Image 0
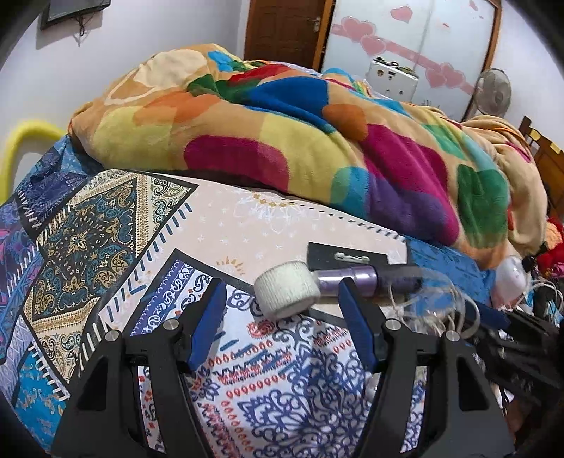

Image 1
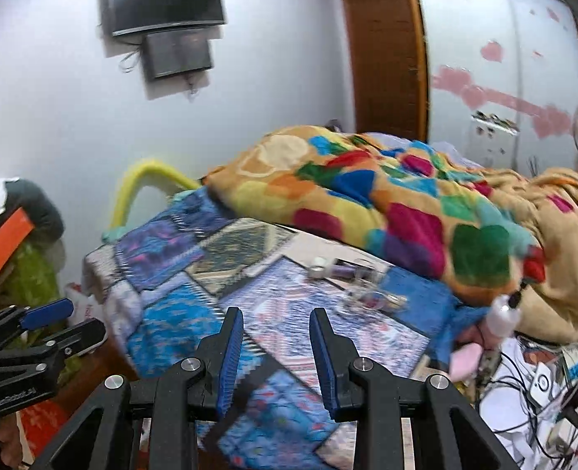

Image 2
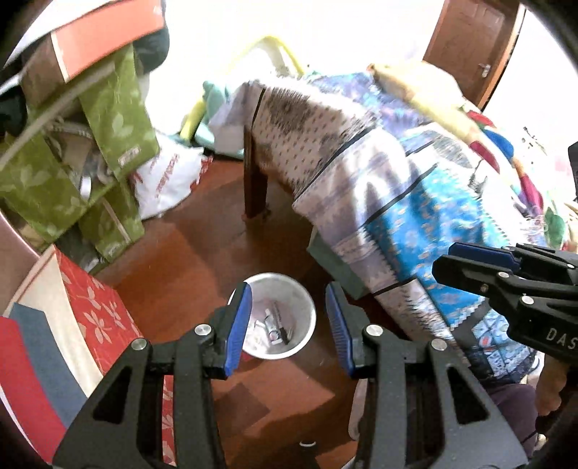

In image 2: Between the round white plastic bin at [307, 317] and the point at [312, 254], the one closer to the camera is the round white plastic bin at [307, 317].
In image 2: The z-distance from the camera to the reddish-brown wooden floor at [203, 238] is seventy-one centimetres.
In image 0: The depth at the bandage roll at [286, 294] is twelve centimetres.
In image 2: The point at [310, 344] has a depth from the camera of fifty-eight centimetres.
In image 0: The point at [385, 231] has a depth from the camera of twenty centimetres.
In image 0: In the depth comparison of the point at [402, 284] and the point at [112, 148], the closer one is the point at [402, 284].
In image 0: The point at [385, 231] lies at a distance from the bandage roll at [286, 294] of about fourteen centimetres.
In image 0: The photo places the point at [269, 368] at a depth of twelve centimetres.
